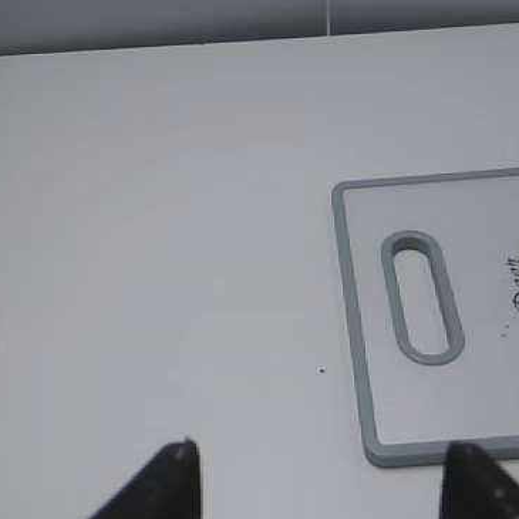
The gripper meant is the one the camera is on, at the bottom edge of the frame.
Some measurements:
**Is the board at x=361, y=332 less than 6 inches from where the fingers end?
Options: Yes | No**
No

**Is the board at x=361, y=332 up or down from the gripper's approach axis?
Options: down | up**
down

